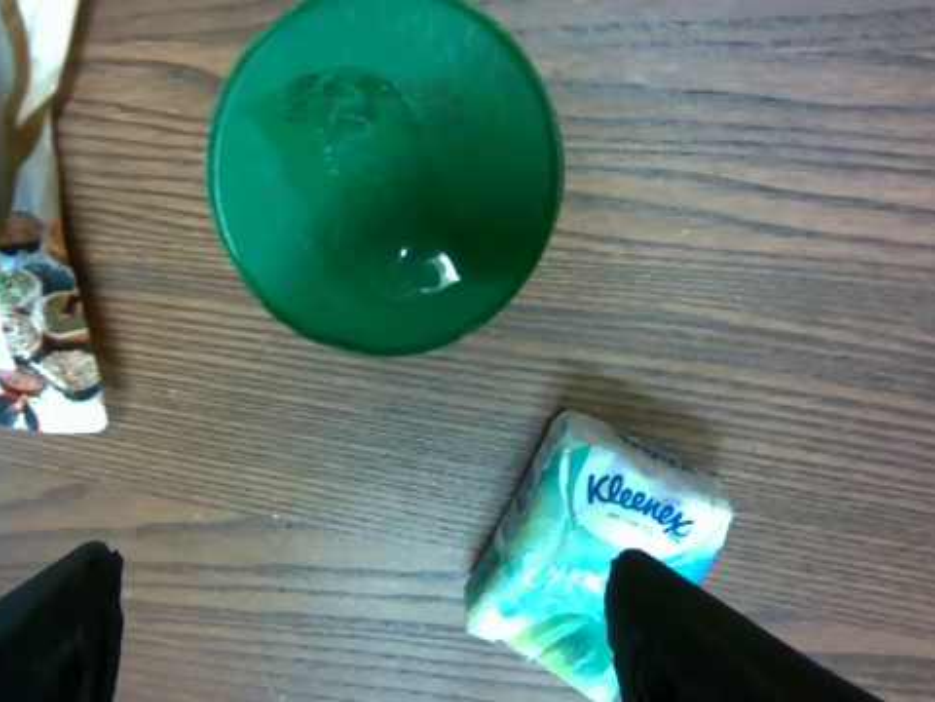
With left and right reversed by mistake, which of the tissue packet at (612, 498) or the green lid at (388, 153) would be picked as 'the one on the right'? The green lid
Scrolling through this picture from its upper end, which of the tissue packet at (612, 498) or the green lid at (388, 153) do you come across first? The green lid
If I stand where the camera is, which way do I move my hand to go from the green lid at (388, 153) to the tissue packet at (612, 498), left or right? Right
